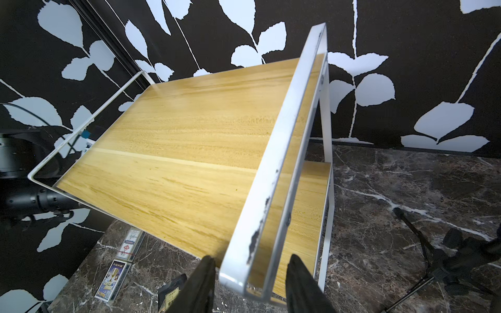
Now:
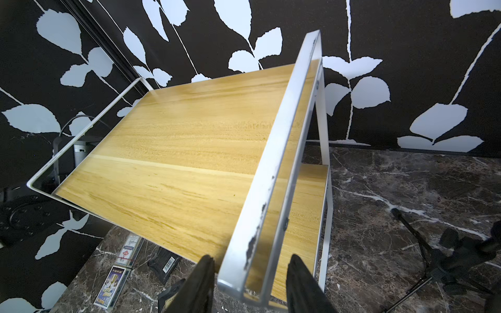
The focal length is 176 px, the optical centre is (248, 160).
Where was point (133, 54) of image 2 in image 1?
[135, 48]
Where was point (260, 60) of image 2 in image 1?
[263, 55]
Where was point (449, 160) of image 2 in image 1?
[453, 159]
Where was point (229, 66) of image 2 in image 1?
[232, 62]
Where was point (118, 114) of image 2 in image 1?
[119, 108]
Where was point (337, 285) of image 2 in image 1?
[337, 283]
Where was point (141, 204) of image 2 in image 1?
[142, 198]
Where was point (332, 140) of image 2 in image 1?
[335, 138]
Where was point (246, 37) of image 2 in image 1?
[250, 32]
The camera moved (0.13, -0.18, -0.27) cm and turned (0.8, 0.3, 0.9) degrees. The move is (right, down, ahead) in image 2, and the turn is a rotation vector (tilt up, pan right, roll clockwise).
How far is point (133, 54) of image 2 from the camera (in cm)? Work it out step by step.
Match in image 1: (135, 48)
Lens distortion: small, but non-square pixels can throw off triangulation
Estimated depth: about 58.6 cm
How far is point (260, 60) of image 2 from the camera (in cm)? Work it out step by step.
Match in image 1: (263, 55)
Lens distortion: small, but non-square pixels can throw off triangulation
Estimated depth: about 42.7 cm
